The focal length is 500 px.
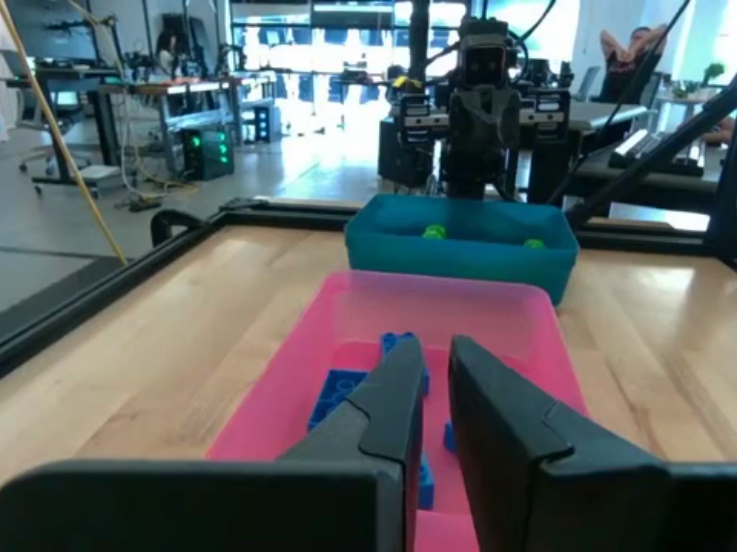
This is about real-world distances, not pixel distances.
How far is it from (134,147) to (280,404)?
4.75 metres

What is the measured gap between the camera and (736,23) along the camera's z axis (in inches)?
155.58

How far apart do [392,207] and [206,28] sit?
196.27 inches

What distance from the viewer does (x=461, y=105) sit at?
531mm

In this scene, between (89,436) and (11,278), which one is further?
(11,278)

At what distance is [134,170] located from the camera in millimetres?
4505

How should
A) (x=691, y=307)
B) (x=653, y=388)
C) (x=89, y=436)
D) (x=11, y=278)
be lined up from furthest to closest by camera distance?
(x=11, y=278) → (x=691, y=307) → (x=653, y=388) → (x=89, y=436)

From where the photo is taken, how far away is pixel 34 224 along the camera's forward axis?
3.35 metres

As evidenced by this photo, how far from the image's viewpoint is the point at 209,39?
15.944ft

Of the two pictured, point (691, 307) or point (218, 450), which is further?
point (691, 307)

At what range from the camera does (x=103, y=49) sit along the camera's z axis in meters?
4.12

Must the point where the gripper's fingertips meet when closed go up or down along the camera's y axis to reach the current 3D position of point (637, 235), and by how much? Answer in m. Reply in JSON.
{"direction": "up", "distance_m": 0.080}

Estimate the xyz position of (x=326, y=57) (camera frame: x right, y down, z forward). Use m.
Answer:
(-0.403, -2.119, 4.839)

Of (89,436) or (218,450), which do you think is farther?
(89,436)

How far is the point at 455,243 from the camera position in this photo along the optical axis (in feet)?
1.69

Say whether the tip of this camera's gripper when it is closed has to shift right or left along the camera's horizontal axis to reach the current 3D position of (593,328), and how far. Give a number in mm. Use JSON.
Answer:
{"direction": "right", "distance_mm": 211}

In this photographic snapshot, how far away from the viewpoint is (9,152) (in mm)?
5314

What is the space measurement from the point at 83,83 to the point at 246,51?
1646 millimetres

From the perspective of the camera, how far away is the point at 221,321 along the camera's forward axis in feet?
1.62

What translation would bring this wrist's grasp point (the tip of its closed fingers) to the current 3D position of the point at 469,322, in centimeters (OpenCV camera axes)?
(7.5, 2.1, 32.8)

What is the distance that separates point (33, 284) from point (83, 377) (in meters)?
2.57

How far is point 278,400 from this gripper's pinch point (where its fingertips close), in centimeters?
23.5

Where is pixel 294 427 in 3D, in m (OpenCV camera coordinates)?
(-0.051, 0.103, 0.341)

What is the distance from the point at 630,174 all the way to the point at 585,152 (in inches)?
14.78

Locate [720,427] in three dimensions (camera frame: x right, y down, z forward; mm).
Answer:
(259, 111, 351)

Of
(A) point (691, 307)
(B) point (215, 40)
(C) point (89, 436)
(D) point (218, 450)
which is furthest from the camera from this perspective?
(B) point (215, 40)

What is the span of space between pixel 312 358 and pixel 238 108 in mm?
5131
